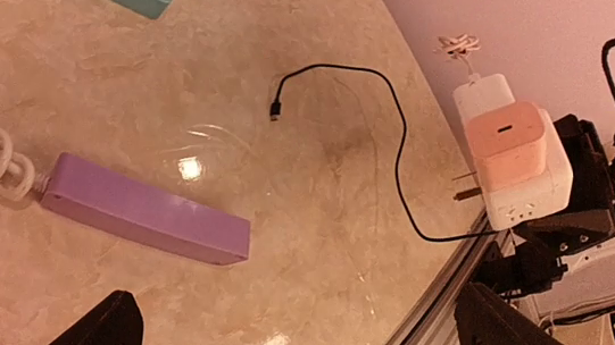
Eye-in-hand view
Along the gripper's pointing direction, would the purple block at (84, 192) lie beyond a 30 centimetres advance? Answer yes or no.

no

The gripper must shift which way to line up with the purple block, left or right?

left

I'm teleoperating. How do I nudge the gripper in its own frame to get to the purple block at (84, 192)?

13.4 centimetres left; 6.0 centimetres down; 12.4 centimetres forward

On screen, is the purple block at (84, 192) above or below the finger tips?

above

